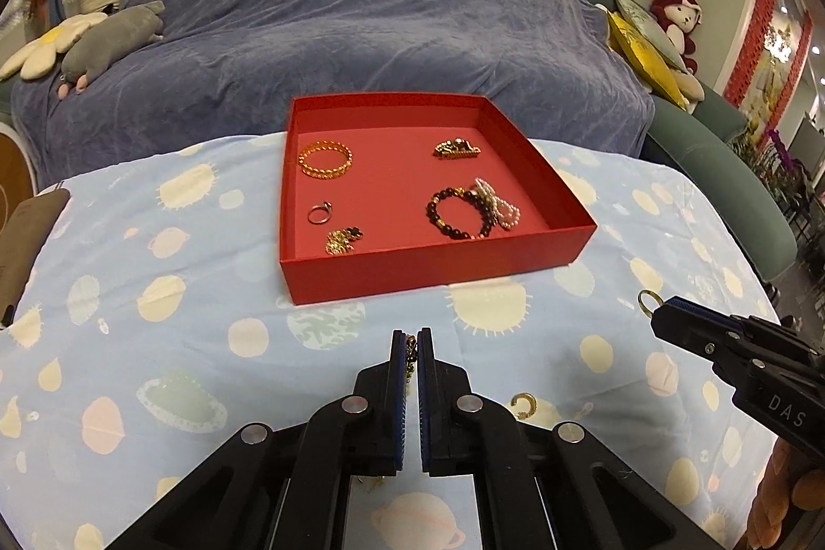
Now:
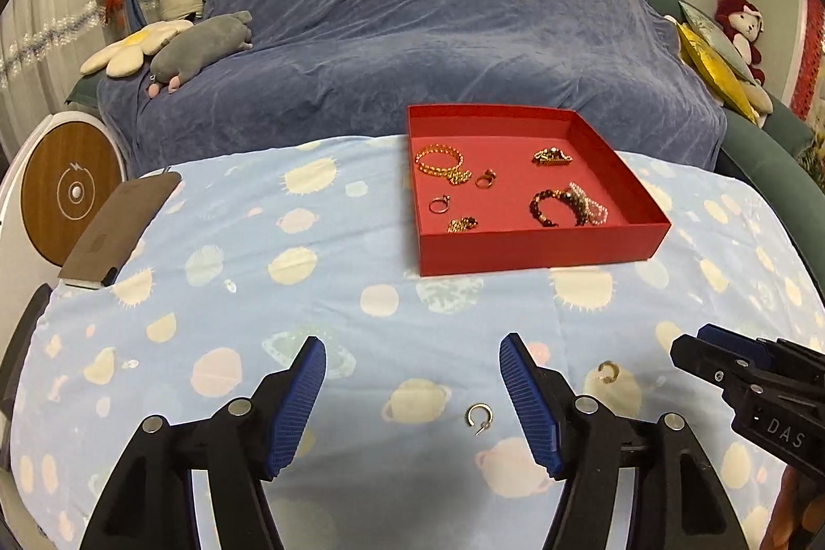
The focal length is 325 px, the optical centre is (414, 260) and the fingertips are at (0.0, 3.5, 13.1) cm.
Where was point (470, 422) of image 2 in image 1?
[359, 479]
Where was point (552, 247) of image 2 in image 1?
[452, 260]
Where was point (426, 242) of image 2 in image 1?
[290, 269]
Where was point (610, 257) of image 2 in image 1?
[523, 265]
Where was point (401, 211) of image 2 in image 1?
[278, 223]
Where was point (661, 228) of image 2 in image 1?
[585, 231]
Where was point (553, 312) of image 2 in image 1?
[453, 340]
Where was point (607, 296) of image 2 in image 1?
[520, 313]
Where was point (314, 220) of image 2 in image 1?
[184, 240]
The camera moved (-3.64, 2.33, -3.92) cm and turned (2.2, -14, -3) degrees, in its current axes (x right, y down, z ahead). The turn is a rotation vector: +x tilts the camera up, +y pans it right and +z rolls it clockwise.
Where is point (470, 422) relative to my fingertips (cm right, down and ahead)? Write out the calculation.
In image 1: (359, 479)
Lens distortion: too large to triangulate
Depth by eye ≈ 18.7 cm
Right of the camera ≈ 3.6 cm
Down from the camera ≈ 10.3 cm
From the fingertips = (right, down, depth) - fingertips = (3.6, 10.3, 18.7) - (0.0, 3.5, 13.1) = (3.6, 6.8, 5.6) cm
Would the fingertips close on that exact spot? no
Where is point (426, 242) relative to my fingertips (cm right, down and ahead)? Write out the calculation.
In image 1: (290, 269)
Lens distortion: too large to triangulate
Depth by eye ≈ 23.5 cm
Right of the camera = (x - centre x) * depth / focal length = (426 - 414) * 23.5 / 325 = 0.9 cm
Down from the camera = (y - centre y) * depth / focal length = (242 - 260) * 23.5 / 325 = -1.3 cm
From the fingertips = (right, down, depth) - fingertips = (0.9, -1.3, 23.5) - (0.0, 3.5, 13.1) = (0.9, -4.8, 10.4) cm
Would the fingertips close on that exact spot? no
